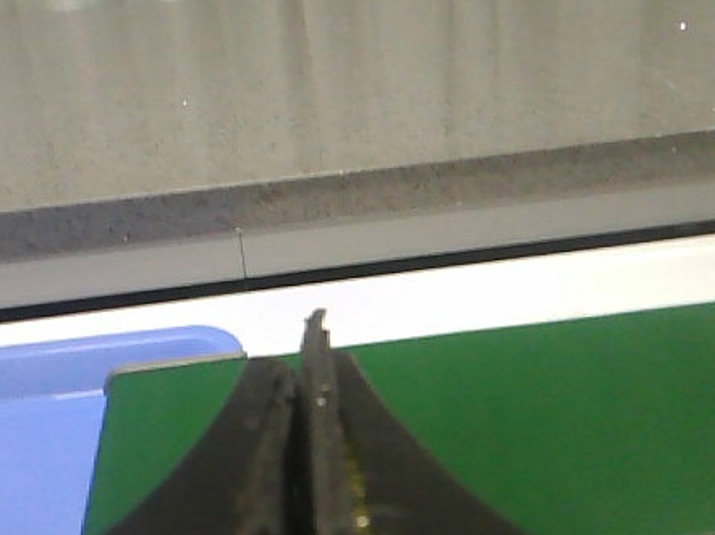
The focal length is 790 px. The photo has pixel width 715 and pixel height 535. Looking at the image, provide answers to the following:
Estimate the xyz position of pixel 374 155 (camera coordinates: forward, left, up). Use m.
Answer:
(0.609, -0.013, 0.086)

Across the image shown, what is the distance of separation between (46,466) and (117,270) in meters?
0.177

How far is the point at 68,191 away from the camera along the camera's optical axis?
0.582 meters

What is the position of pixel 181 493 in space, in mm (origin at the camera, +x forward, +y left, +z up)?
(76, 17, -21)

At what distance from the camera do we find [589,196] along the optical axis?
623 millimetres

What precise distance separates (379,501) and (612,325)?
402mm

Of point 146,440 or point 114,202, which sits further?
point 114,202

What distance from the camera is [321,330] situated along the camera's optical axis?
0.388 feet

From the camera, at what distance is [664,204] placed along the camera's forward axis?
639 mm

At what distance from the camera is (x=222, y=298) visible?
0.624 m

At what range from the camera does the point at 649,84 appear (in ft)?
2.290

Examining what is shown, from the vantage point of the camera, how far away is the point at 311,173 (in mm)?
587

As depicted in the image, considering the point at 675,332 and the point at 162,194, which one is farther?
the point at 162,194

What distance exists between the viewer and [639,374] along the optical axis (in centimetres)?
41.8

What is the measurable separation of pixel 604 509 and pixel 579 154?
321 mm

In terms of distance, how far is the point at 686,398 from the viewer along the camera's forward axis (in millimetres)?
401

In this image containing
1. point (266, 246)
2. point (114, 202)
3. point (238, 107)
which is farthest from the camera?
point (238, 107)

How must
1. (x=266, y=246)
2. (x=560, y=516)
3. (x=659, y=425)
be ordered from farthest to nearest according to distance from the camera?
(x=266, y=246), (x=659, y=425), (x=560, y=516)

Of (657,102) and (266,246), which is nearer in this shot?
(266,246)

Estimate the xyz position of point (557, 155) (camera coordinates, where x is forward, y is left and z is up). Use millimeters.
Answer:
(600, -148, 83)

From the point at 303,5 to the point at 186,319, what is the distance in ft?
1.955

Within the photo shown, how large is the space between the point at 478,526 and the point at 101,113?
72.4 centimetres

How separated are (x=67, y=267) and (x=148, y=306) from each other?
0.226 ft
